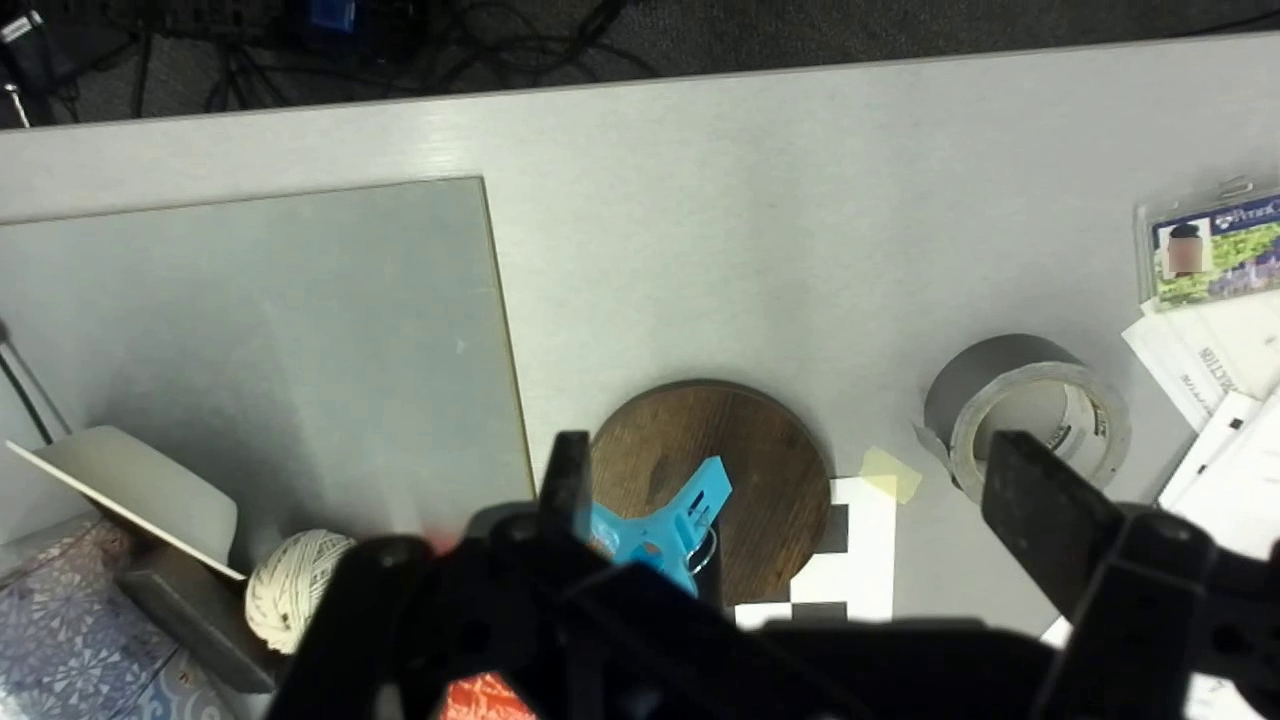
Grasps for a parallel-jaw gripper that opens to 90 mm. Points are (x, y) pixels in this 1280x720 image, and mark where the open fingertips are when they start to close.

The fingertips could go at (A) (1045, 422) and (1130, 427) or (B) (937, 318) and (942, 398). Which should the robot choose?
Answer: A

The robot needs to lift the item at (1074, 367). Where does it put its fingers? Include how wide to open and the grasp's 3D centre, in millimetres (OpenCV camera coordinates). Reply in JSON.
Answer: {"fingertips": [[1057, 460], [1060, 329]], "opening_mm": 86, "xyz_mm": [250, 22, 441]}

